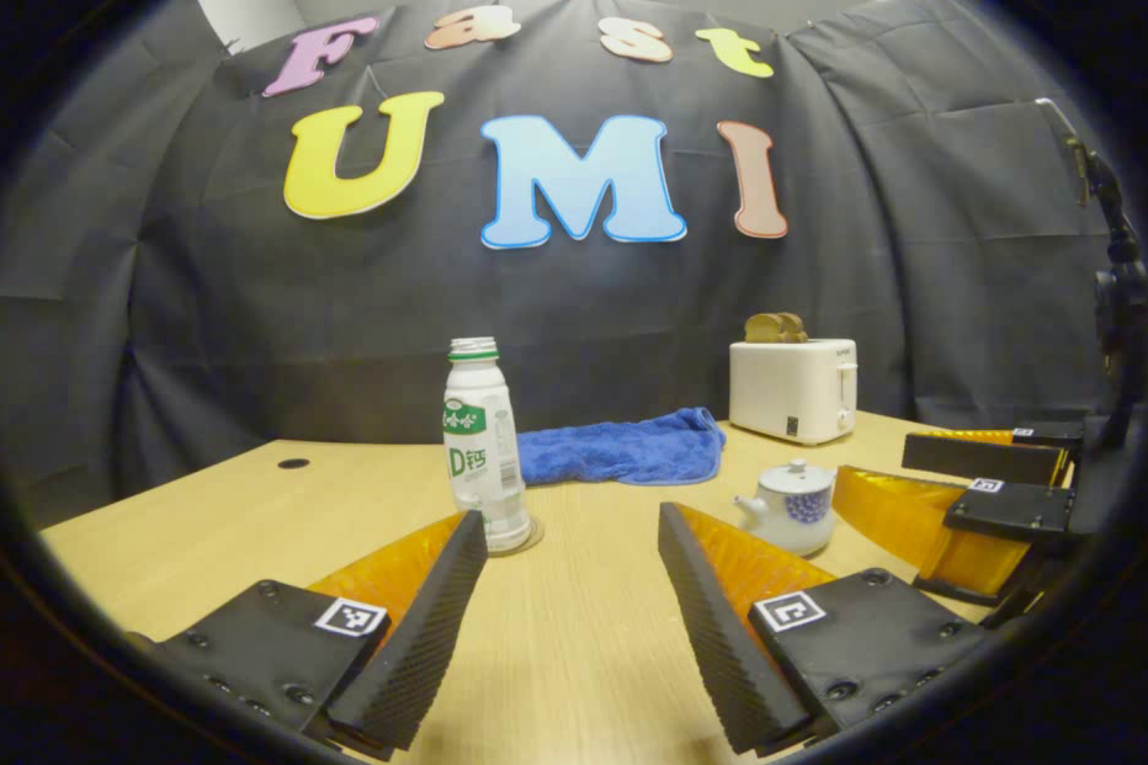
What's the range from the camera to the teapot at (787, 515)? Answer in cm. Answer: It's roughly 22.7 centimeters from the lens.
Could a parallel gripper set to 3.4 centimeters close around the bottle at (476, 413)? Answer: no
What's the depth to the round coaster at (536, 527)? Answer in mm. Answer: The depth is 349 millimeters.
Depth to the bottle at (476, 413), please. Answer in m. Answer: Close to 0.286 meters.
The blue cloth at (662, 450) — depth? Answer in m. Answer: I'd estimate 0.516 meters.
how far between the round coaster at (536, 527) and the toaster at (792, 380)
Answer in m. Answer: roughly 0.432 meters
